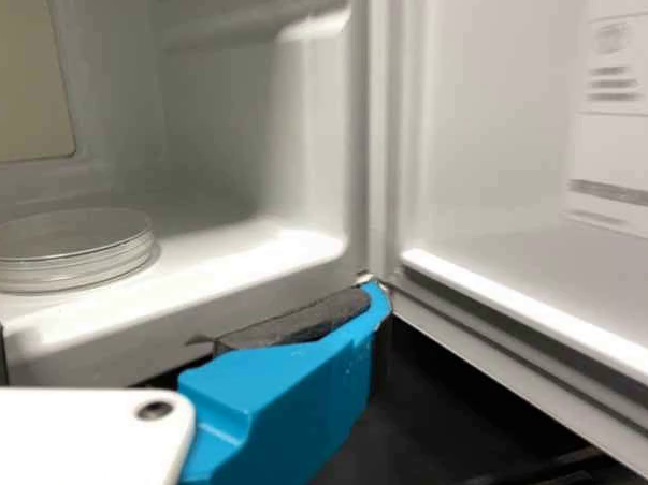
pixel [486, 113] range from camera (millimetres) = 242
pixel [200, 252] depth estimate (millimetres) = 368
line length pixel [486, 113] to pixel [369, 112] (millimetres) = 100
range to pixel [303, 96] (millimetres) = 374
